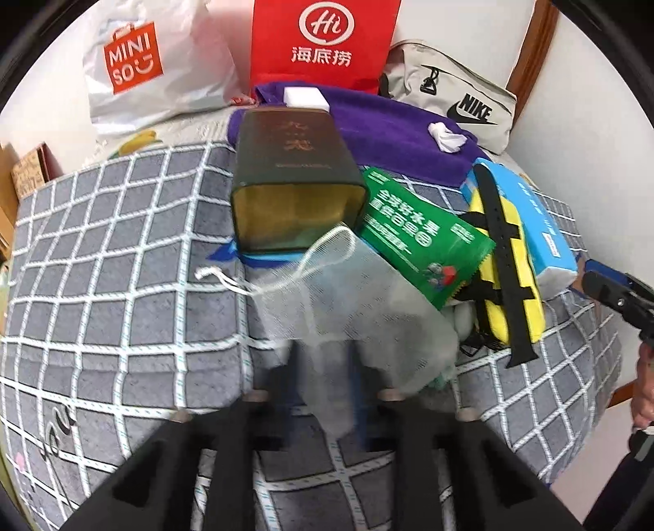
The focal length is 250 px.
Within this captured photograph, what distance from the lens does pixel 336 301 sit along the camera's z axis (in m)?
0.15

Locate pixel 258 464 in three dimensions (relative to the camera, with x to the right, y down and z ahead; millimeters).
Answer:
(-30, 86, 94)

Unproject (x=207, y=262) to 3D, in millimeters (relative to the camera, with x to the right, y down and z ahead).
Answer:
(-77, -15, 155)

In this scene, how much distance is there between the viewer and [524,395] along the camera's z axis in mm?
140

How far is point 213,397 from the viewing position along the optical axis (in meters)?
0.11

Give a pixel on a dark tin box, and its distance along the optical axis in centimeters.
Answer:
(294, 175), 12.5 centimeters

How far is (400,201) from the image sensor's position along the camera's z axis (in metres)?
0.17

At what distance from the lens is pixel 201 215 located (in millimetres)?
170

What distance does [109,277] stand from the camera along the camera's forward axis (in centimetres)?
13.5

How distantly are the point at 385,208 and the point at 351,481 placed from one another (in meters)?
0.17

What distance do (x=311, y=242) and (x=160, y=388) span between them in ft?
0.44

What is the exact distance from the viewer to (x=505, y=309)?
0.11m

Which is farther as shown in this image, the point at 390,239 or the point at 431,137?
the point at 431,137

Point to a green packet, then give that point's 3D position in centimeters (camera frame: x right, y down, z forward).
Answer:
[425, 237], at (6.5, -3.0, 14.8)

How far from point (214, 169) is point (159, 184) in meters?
0.06

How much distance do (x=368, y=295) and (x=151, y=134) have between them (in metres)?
0.36

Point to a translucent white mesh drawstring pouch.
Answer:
(351, 302)

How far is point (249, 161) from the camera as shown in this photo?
0.418 feet

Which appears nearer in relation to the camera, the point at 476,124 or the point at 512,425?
the point at 512,425

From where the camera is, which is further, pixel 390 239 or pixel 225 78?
pixel 225 78
